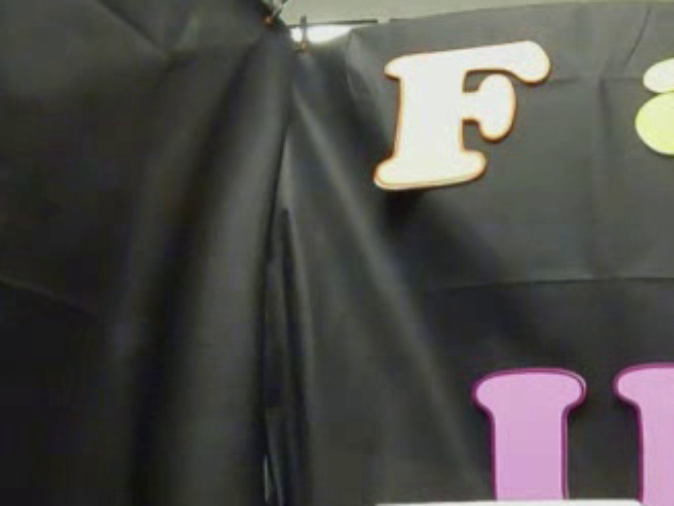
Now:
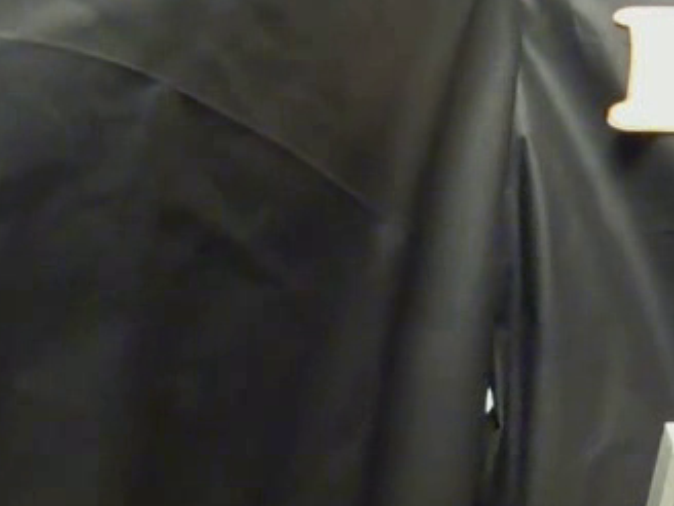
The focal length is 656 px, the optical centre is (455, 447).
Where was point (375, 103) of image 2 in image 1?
[95, 204]
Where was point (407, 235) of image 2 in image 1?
[149, 328]
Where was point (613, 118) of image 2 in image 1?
[380, 177]
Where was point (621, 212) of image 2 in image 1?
[392, 274]
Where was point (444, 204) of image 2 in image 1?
[197, 289]
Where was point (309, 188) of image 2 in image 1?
[15, 305]
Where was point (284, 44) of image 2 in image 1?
out of view
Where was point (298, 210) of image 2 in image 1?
[5, 329]
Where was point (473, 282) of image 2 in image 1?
[231, 364]
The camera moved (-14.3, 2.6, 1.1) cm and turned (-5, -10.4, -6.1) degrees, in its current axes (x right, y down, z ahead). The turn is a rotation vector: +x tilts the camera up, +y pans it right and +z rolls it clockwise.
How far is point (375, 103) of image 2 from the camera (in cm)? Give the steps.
In image 1: (95, 204)
Lens distortion: too large to triangulate
Estimated depth ≈ 54.9 cm
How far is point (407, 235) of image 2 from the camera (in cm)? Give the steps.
In image 1: (149, 328)
Lens distortion: too large to triangulate
Estimated depth ≈ 68.8 cm
